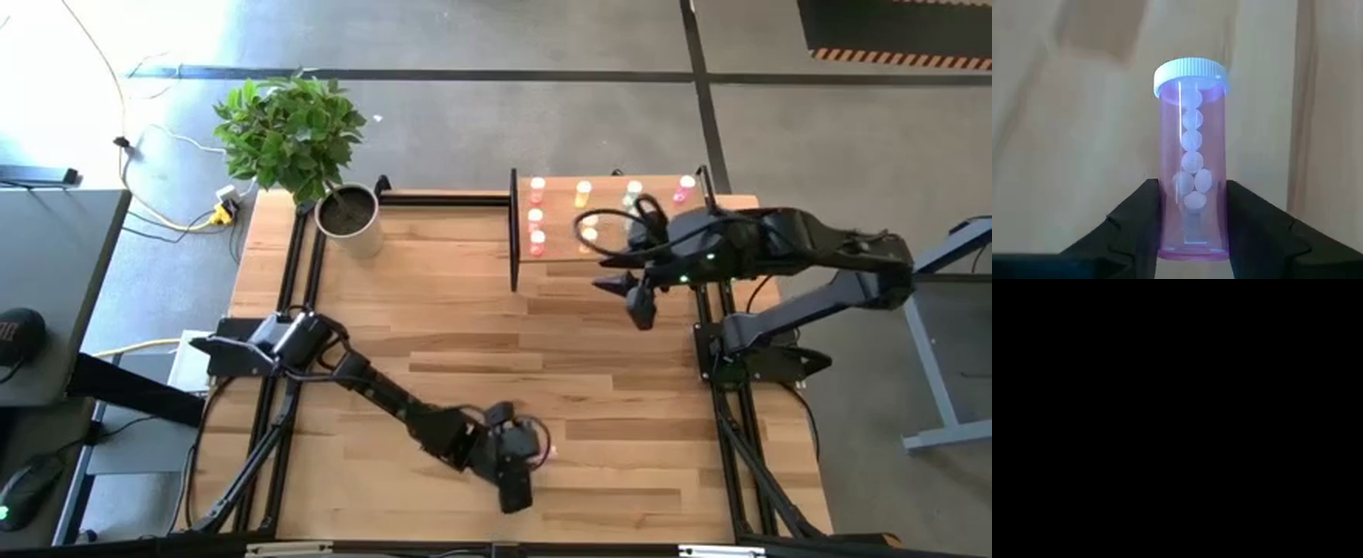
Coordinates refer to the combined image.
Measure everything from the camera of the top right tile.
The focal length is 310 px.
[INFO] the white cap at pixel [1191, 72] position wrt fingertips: Left by 0.2 centimetres, up by 4.3 centimetres, forward by 0.3 centimetres.
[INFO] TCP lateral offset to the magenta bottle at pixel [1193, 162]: Left by 0.2 centimetres.
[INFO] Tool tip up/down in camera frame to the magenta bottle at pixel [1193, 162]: Up.
